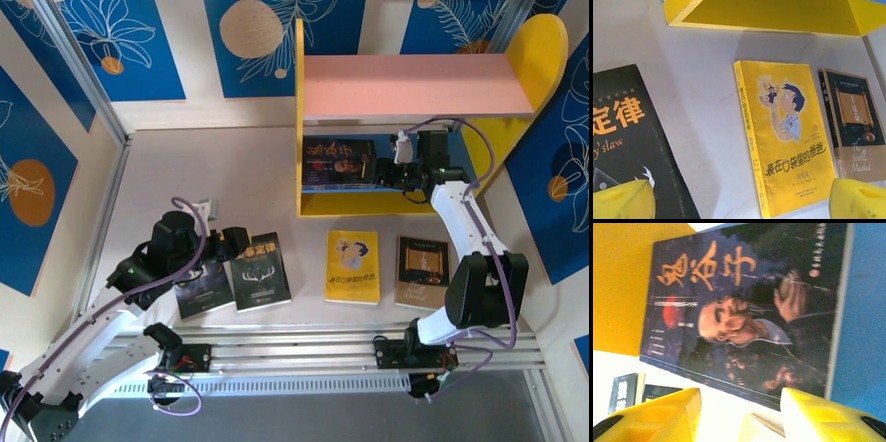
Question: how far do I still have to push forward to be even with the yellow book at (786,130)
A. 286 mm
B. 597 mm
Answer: A

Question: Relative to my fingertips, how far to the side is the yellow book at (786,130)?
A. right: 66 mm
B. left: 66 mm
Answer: A

